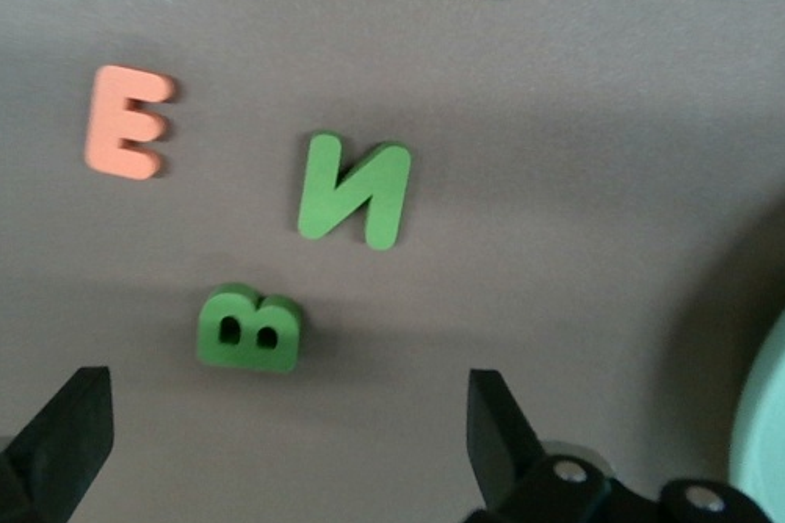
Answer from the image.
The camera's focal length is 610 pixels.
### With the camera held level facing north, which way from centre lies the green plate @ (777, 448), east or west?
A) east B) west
A)

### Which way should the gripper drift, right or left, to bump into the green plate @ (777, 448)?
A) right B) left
A)

